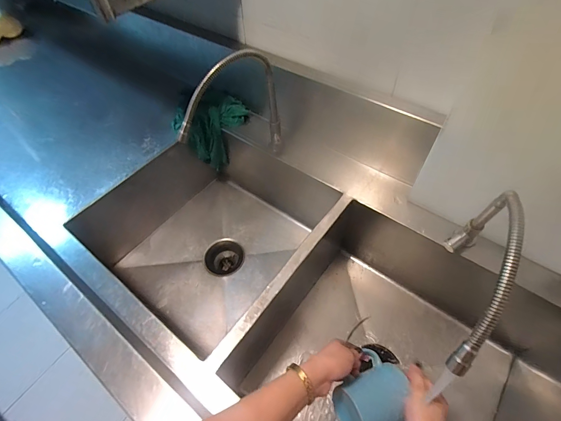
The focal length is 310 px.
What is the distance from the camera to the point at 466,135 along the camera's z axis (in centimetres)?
55.0

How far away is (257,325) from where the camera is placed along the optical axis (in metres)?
0.67

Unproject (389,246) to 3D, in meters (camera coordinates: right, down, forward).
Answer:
(0.267, 0.089, 0.764)

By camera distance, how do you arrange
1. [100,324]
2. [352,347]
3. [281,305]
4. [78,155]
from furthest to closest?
1. [78,155]
2. [281,305]
3. [100,324]
4. [352,347]

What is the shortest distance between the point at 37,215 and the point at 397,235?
0.85 metres

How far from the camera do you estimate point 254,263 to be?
0.86 metres

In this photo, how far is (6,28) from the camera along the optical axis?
1098 mm

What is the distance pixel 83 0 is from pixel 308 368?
71.8cm

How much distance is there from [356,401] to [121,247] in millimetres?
690

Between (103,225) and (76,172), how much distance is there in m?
0.15

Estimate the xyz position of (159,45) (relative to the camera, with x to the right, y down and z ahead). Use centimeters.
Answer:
(-36.1, -49.1, 93.7)

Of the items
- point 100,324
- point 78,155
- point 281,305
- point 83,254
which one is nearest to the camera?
point 100,324

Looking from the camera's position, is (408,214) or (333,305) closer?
(408,214)

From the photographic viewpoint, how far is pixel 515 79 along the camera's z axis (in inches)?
19.04

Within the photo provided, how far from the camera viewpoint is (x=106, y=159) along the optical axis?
0.79m

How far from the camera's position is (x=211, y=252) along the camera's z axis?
897 mm

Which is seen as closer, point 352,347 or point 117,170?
point 352,347

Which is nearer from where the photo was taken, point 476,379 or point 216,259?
point 476,379

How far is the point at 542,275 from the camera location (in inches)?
23.29

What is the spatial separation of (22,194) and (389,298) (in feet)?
3.02

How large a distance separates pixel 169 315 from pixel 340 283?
0.44 meters

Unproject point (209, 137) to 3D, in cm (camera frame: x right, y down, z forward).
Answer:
(-20.4, -20.7, 89.7)

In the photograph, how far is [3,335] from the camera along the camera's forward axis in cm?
138.6
